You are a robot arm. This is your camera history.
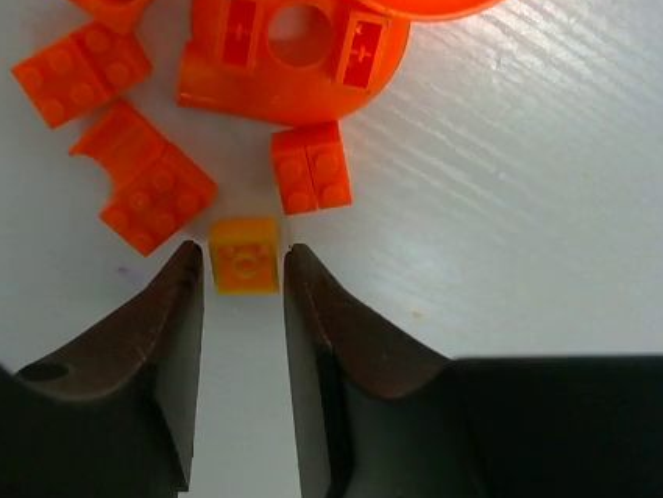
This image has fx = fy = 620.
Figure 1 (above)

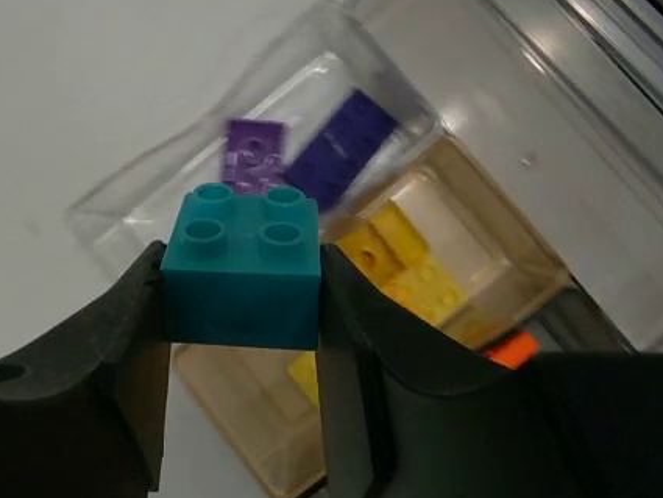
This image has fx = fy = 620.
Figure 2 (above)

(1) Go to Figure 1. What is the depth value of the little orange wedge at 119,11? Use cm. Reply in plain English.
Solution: The distance from the camera to the little orange wedge at 119,11 is 12 cm.
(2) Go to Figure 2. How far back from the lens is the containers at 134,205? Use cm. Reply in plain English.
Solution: The range from the camera to the containers at 134,205 is 34 cm.
